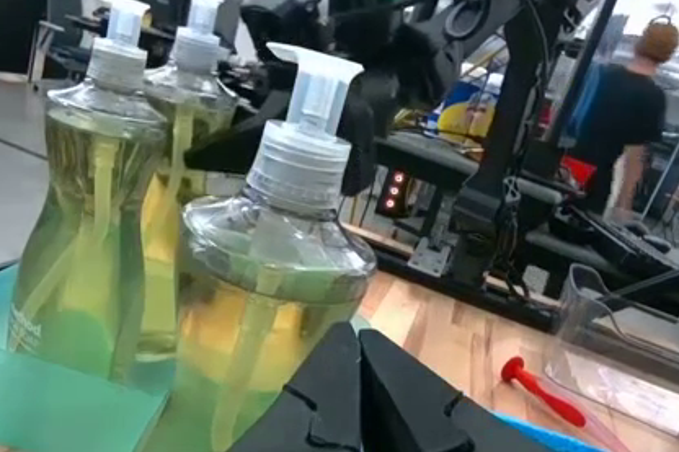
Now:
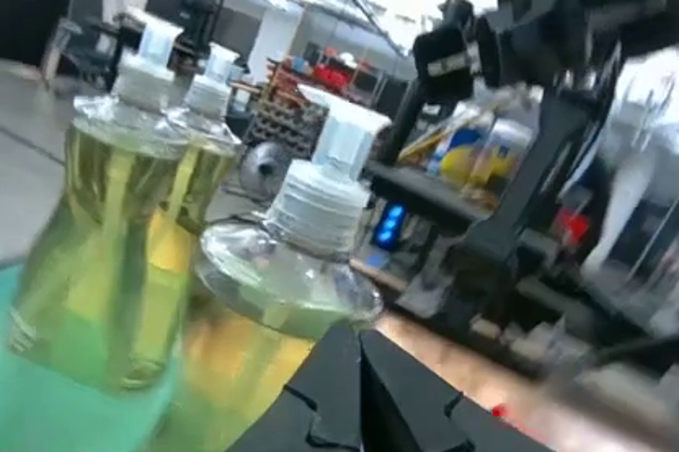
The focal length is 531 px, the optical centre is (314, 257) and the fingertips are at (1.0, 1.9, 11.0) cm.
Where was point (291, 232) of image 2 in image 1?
[273, 195]
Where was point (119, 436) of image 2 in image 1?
[129, 423]
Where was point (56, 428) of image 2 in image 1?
[68, 421]
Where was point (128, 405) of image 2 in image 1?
[134, 393]
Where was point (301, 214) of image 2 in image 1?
[280, 175]
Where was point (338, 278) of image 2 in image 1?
[327, 236]
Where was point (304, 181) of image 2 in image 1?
[281, 142]
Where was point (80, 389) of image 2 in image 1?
[89, 381]
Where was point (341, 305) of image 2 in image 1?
[334, 264]
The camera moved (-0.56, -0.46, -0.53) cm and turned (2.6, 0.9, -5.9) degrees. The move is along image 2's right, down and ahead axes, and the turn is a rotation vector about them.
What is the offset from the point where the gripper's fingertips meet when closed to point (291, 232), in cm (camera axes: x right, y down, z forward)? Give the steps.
Same point in image 1: (273, 195)
Lens distortion: small
With the camera's turn undone = (273, 195) rotated by (-2.6, -0.9, 5.9) degrees = (270, 215)
Disparity in x = 270 - 291 = -21 px
Pixels from centre = 270 - 314 = -44 px
Depth = (focal length * move right - pixels from centre * move ahead) / disparity = (531 * (-0.56) - (-44) * (-0.53)) / (-21) = (-297.36 - 23.32) / (-21) = -320.68 / (-21) = 15.3 cm
Right of the camera = (x - centre x) * depth / focal length = (291 - 314) * 15.3 / 531 = -0.7 cm
Down from the camera = (y - centre y) * depth / focal length = (232 - 257) * 15.3 / 531 = -0.7 cm
Offset = (right, down, depth) - fingertips = (-0.7, -0.7, 15.3) - (1.0, 1.9, 11.0) = (-1.7, -2.6, 4.3) cm
Between the fingers? no
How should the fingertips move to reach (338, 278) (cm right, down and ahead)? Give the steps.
Same point in image 1: (327, 236)
Lens distortion: small
With the camera's turn undone = (327, 236) rotated by (-2.6, -0.9, 5.9) degrees = (320, 261)
Disparity in x = 320 - 338 = -18 px
Pixels from centre = 320 - 314 = 6 px
Depth = (focal length * move right - pixels from centre * move ahead) / disparity = (531 * (-0.56) - 6 * (-0.53)) / (-18) = (-297.36 - (-3.18)) / (-18) = -294.18 / (-18) = 16.3 cm
Right of the camera = (x - centre x) * depth / focal length = (338 - 314) * 16.3 / 531 = 0.7 cm
Down from the camera = (y - centre y) * depth / focal length = (278 - 257) * 16.3 / 531 = 0.6 cm
Offset = (right, down, depth) - fingertips = (0.7, 0.6, 16.3) - (1.0, 1.9, 11.0) = (-0.3, -1.3, 5.3) cm
Between the fingers? no
